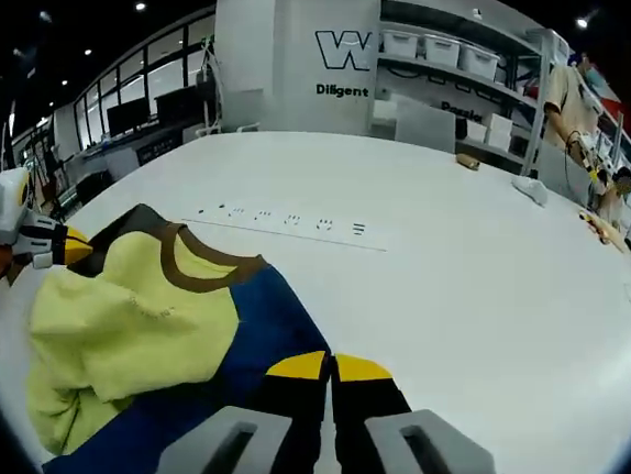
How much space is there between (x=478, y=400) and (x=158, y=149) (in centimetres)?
240.6

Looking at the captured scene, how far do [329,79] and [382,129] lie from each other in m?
0.96

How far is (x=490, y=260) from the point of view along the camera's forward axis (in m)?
0.23

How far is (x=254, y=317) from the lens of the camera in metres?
0.17

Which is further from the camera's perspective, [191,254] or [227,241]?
[227,241]

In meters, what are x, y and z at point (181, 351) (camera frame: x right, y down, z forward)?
(-0.097, 0.080, 0.132)

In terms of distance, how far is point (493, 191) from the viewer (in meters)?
0.43

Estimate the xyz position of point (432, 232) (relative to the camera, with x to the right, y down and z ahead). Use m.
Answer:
(0.154, -0.007, 0.280)

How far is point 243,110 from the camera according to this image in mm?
1839

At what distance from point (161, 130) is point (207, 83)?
0.68 m

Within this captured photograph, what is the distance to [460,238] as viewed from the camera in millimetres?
273

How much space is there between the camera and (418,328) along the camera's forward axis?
0.17 meters

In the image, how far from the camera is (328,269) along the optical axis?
0.23 meters

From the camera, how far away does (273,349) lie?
14.1 cm

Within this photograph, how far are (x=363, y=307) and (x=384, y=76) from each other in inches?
94.22

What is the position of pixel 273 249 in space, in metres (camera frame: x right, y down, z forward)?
(-0.046, 0.013, 0.250)

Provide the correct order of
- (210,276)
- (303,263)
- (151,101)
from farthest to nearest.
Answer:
(151,101), (303,263), (210,276)

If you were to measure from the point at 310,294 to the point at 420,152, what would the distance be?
63.2cm

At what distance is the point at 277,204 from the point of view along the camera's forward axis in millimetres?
331

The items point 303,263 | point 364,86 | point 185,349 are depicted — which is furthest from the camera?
point 364,86

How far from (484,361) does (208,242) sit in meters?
0.31

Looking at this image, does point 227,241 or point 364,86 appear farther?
point 364,86

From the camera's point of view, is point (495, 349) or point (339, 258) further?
point (339, 258)
